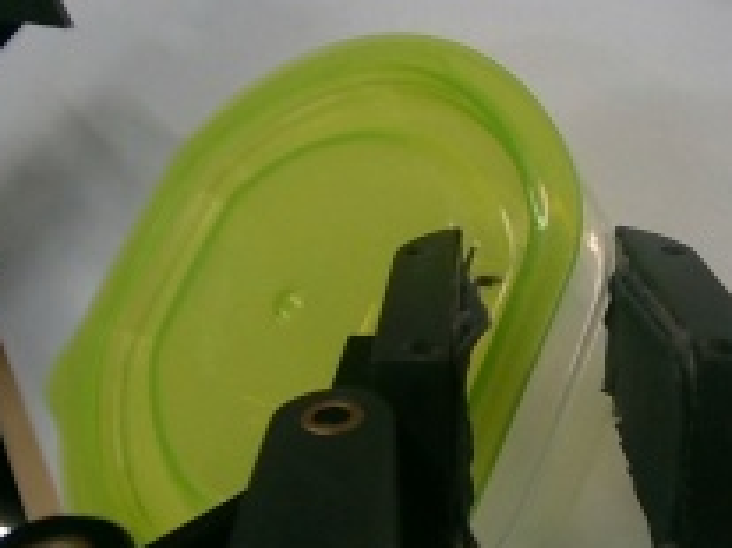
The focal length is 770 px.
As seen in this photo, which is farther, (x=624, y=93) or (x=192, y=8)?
(x=192, y=8)

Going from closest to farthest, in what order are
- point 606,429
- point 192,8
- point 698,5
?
point 606,429 < point 698,5 < point 192,8

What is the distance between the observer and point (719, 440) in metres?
0.071

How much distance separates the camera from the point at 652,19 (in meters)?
0.182

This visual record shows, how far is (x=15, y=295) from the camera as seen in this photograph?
1.065 feet

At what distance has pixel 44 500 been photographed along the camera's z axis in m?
0.264

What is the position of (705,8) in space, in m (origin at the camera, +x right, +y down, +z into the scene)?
(0.081, -0.064, 0.173)

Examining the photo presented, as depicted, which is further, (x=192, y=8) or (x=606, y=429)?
(x=192, y=8)

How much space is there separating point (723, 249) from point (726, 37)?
54 mm

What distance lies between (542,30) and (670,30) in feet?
0.125

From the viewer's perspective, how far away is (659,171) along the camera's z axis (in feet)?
0.540

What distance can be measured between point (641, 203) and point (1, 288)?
268mm

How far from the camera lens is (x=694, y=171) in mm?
159

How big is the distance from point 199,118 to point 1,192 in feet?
0.420

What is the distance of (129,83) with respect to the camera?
0.344m

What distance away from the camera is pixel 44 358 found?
29.3 centimetres

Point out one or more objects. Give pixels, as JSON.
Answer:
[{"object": "container", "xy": [291, 305]}]

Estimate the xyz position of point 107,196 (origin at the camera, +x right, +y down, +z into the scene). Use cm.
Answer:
(-9.9, -3.1, 31.3)
